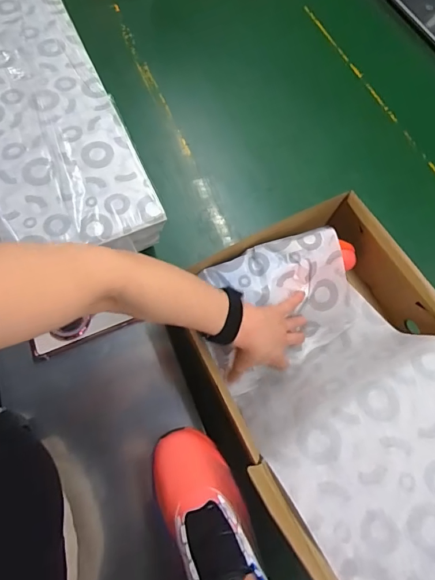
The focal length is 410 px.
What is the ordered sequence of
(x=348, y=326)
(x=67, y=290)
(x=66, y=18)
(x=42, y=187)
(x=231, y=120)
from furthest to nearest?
(x=231, y=120) → (x=66, y=18) → (x=348, y=326) → (x=42, y=187) → (x=67, y=290)

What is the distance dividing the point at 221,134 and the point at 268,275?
0.445 m

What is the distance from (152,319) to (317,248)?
0.929 ft

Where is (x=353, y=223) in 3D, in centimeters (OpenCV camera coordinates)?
(21.4, -10.6, 63.2)

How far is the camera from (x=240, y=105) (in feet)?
2.932

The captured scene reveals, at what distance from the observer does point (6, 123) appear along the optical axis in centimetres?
61.9

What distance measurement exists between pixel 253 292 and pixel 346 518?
0.267 metres

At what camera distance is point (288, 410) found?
547 mm

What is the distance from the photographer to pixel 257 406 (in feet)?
1.930

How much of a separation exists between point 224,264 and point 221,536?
1.030 feet

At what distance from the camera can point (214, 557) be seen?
463mm

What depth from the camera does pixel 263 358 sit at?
529mm

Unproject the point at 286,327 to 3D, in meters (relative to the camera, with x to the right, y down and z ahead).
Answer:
(0.095, 0.048, 0.580)

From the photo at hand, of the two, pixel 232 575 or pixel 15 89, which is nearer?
pixel 232 575

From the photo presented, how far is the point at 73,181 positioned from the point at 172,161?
0.747 feet

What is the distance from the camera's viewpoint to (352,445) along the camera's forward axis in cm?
49.0

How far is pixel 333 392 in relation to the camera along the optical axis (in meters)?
0.535

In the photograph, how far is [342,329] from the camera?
645 millimetres

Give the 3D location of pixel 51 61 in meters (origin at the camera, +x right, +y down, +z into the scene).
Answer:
(-0.296, -0.407, 0.672)

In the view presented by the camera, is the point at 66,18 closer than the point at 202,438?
No

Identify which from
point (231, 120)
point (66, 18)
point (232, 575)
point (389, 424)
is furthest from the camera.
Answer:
point (231, 120)

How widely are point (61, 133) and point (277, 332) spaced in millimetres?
446

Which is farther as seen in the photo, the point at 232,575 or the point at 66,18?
the point at 66,18
